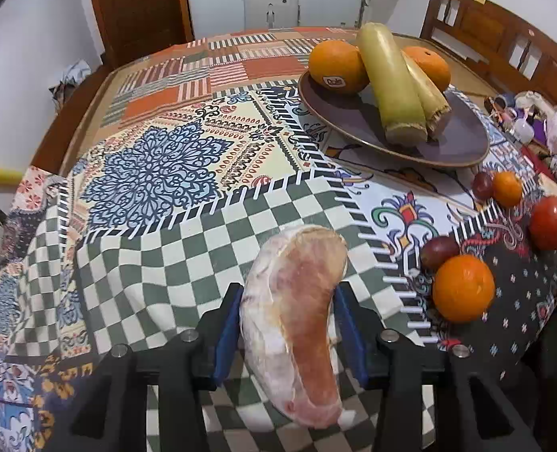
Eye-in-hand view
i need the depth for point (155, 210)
0.161 m

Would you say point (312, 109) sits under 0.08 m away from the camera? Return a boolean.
false

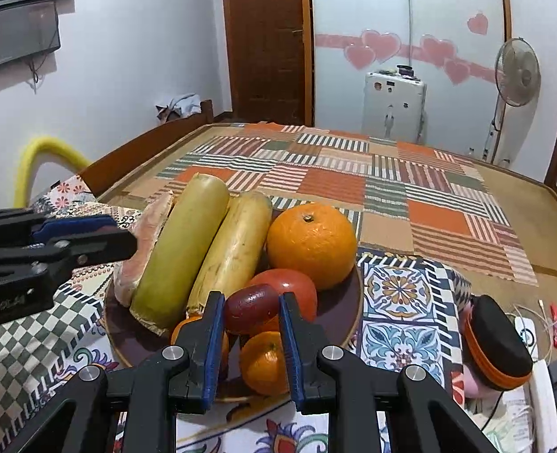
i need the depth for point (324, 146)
1.024 m

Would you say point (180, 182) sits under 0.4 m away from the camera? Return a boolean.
false

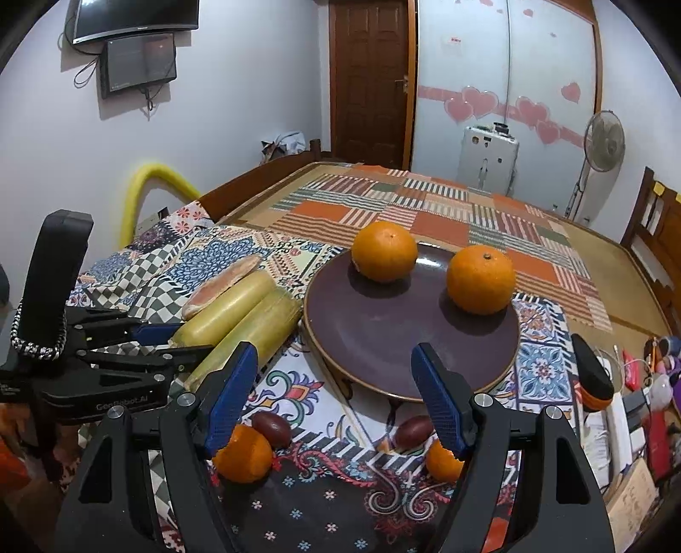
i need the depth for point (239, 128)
1.474 m

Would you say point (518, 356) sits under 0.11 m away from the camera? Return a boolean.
false

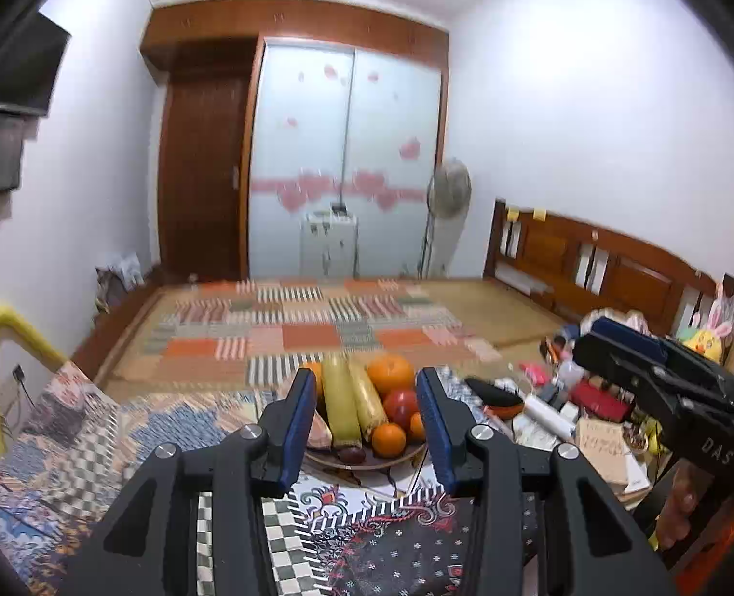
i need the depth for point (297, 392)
0.103 m

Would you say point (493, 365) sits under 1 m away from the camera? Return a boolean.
true

